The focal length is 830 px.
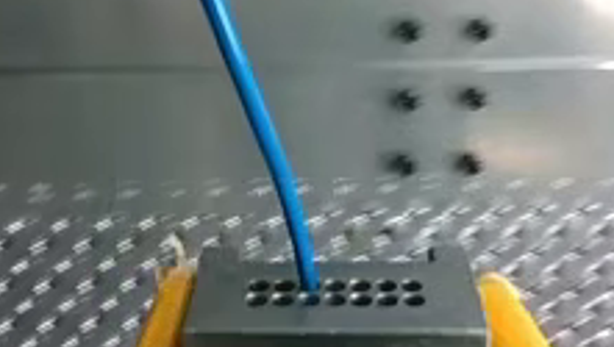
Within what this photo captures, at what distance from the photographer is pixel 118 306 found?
40.3 centimetres

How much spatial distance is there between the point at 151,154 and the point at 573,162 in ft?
0.632

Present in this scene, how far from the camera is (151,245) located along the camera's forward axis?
39.4cm

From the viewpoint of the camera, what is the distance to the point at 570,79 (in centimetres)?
37.0

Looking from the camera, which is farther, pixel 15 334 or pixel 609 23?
pixel 15 334

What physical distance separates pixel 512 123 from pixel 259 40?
0.391 ft

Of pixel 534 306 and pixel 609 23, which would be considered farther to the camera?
pixel 534 306

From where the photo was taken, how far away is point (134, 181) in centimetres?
38.4

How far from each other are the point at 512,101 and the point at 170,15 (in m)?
0.155

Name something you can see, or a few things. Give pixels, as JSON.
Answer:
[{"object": "blue cable", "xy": [237, 56]}, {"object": "grey connector", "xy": [334, 303]}]

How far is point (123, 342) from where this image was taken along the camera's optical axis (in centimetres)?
40.8

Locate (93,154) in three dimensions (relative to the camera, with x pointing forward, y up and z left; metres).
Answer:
(0.381, 0.009, 0.097)

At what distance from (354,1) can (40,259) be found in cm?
18.9

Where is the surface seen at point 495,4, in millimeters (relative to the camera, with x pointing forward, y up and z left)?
(360, 73, -82)

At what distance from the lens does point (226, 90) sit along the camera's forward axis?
0.372 meters

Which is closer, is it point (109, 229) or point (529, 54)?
point (529, 54)

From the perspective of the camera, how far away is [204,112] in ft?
1.229

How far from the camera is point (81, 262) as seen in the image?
0.396m
